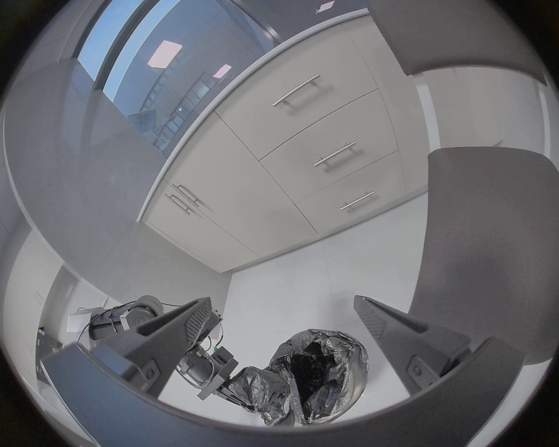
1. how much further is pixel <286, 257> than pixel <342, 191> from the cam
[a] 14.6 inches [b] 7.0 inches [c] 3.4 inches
a
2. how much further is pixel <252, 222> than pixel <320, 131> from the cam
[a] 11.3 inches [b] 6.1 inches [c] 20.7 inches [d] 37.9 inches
a
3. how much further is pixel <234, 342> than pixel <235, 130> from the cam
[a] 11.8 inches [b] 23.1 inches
a
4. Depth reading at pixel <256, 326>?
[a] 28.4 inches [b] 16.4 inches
a
